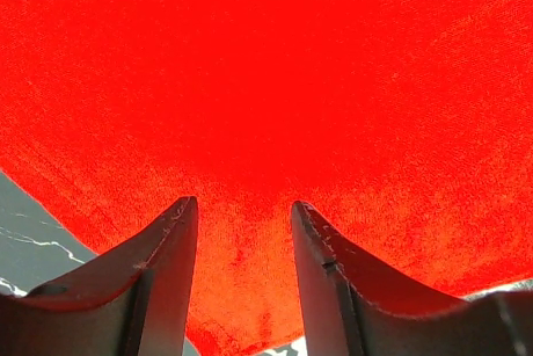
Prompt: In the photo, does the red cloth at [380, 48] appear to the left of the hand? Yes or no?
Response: No

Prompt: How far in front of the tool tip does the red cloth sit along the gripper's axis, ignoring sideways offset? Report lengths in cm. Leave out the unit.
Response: 2.8

